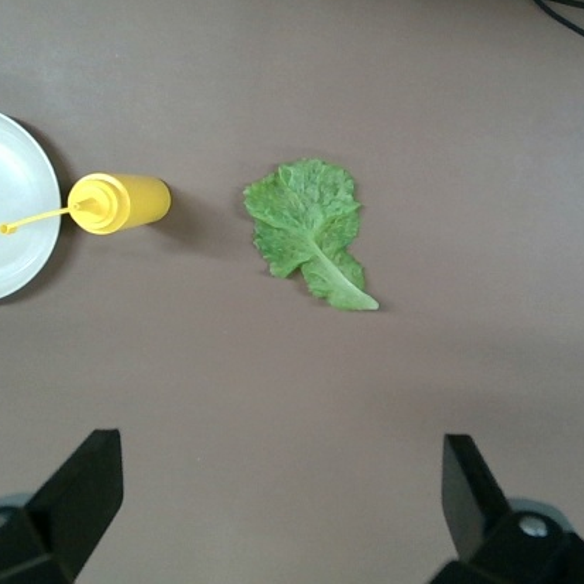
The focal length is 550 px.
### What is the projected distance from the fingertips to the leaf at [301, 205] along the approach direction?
About 39.4 centimetres along the axis.

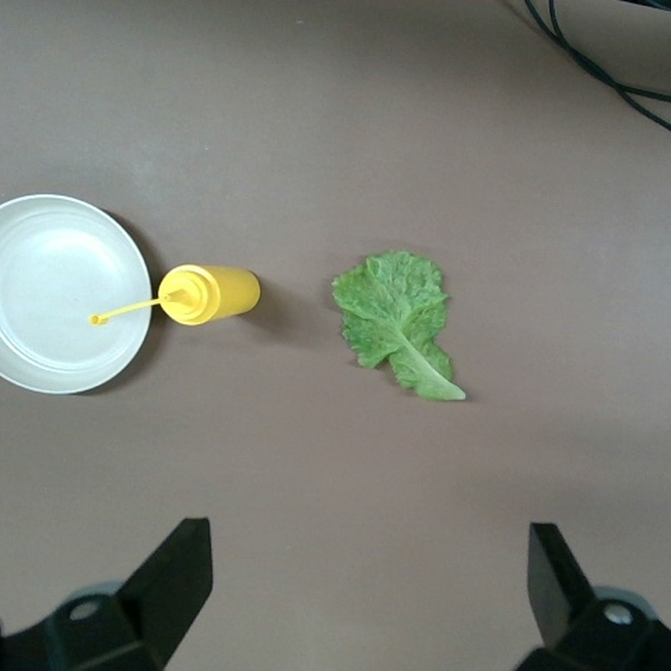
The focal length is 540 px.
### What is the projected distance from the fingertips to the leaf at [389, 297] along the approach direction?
About 39.4 centimetres along the axis.

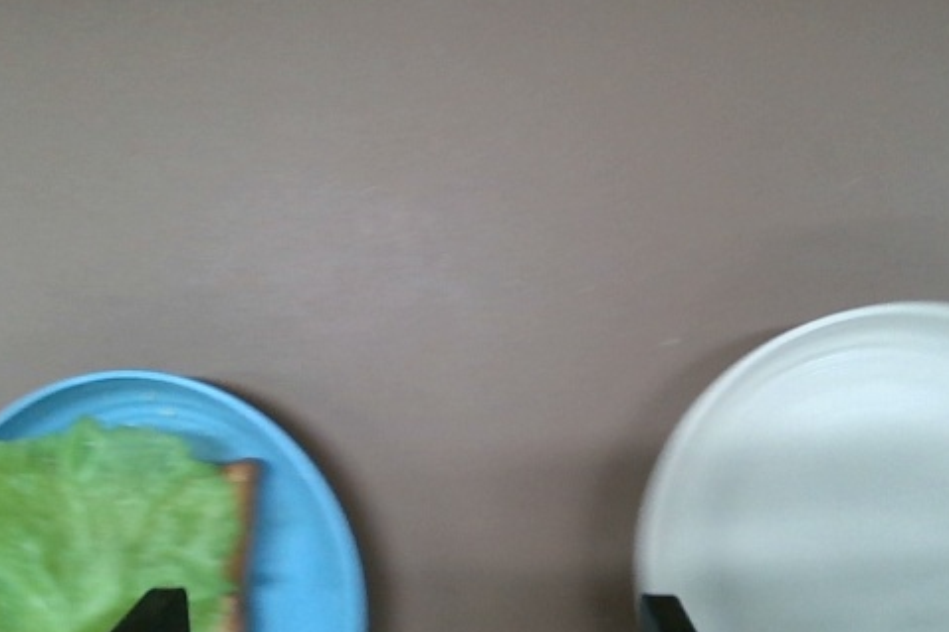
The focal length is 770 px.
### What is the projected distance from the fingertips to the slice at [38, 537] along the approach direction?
About 11.7 centimetres along the axis.

